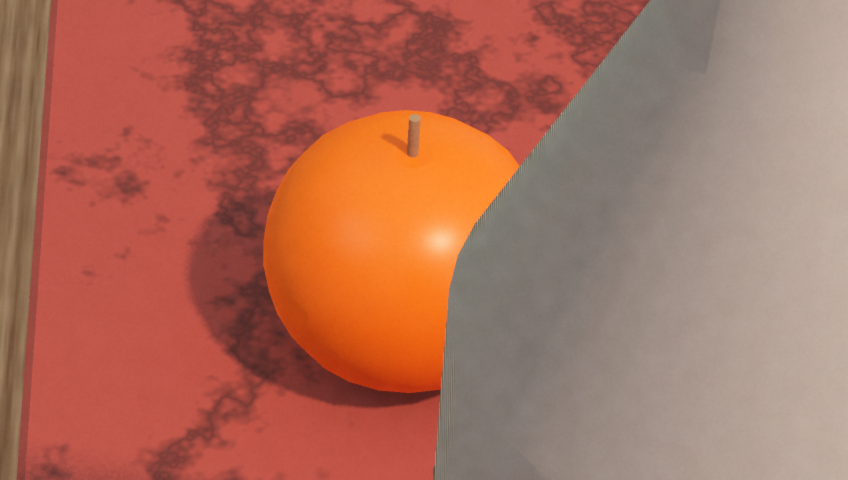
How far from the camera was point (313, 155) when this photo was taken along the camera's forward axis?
0.553 m

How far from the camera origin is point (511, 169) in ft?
1.815

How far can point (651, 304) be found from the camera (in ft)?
0.982

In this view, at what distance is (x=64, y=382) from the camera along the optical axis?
57.0 centimetres

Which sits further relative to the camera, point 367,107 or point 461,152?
point 367,107

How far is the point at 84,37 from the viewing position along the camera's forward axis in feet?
2.155

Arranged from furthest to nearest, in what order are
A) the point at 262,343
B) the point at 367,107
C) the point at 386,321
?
the point at 367,107
the point at 262,343
the point at 386,321

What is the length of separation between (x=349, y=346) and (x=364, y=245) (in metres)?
0.024

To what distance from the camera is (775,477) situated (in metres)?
0.303

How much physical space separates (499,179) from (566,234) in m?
0.240

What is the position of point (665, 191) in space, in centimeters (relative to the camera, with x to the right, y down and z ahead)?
(2.8, -0.6, 29.5)

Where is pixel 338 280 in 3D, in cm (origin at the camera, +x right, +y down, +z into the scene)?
(-1.8, 0.9, 53.7)

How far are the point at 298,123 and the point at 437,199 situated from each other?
108 millimetres

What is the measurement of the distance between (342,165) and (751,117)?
26.2cm

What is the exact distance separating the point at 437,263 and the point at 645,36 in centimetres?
23.7

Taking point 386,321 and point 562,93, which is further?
point 562,93

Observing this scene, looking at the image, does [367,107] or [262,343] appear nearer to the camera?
[262,343]

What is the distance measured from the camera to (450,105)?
0.645 meters

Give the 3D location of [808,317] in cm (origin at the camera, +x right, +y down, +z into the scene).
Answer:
(4.5, 0.9, 29.6)

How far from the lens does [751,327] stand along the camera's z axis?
0.296m

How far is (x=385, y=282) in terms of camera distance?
534mm

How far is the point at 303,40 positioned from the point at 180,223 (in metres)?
0.075

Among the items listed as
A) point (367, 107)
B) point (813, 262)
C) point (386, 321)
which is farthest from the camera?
point (367, 107)
